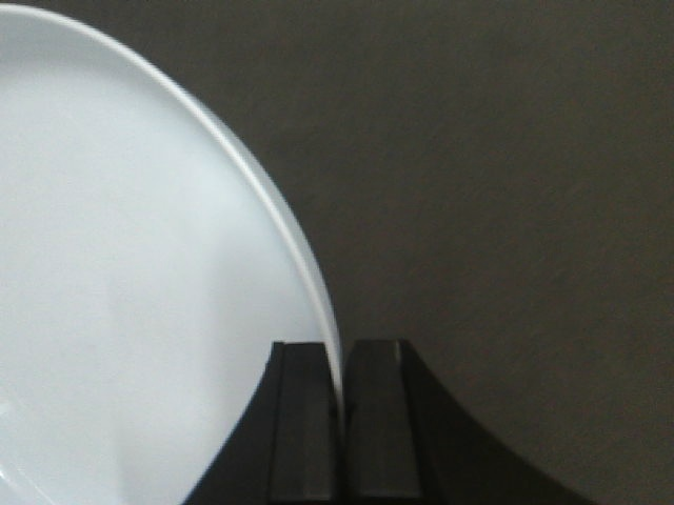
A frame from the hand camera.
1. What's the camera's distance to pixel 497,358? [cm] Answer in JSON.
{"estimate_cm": 36.8}
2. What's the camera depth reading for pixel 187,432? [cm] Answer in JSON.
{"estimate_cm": 15.2}
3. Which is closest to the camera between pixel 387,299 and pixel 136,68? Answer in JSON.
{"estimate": "pixel 136,68"}
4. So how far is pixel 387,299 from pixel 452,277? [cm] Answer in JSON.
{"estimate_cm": 5.1}
